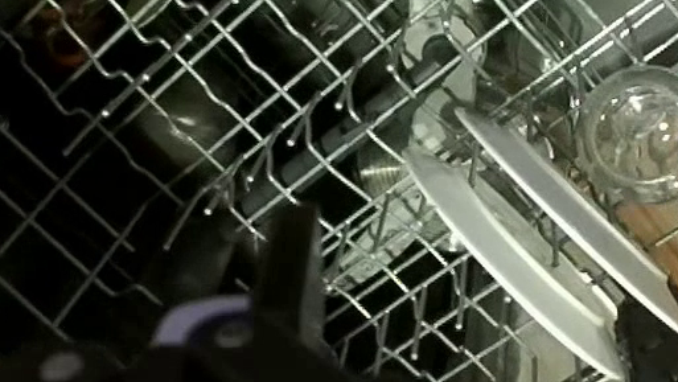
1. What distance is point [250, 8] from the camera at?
Depth: 67.8 centimetres.
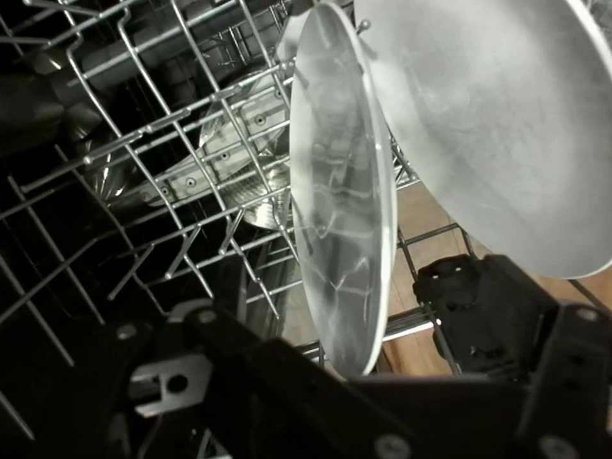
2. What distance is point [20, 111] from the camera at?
Depth: 29.6 centimetres.
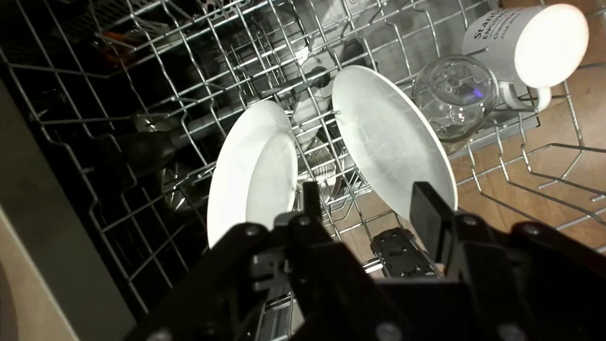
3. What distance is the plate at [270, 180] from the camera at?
Depth: 36.4 centimetres.
